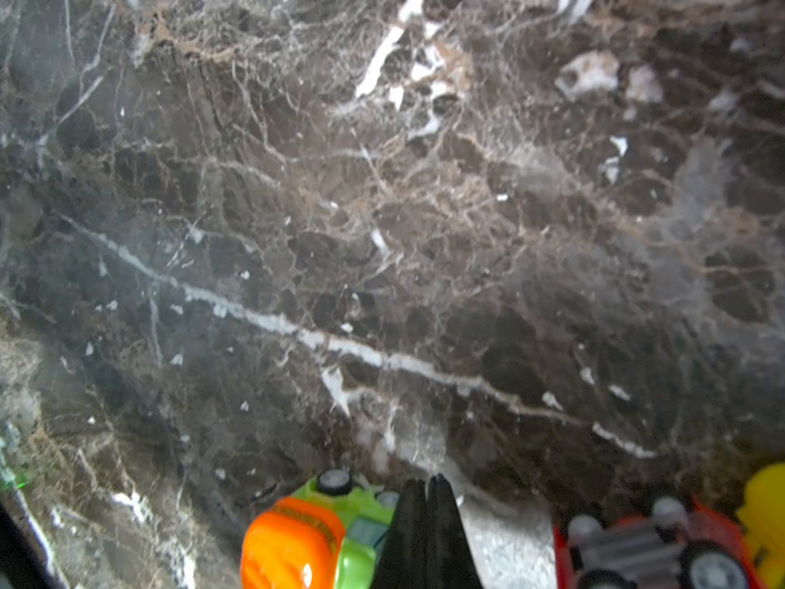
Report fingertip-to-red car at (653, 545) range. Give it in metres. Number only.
0.058
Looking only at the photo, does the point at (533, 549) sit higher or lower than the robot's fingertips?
lower
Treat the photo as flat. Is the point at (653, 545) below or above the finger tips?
below
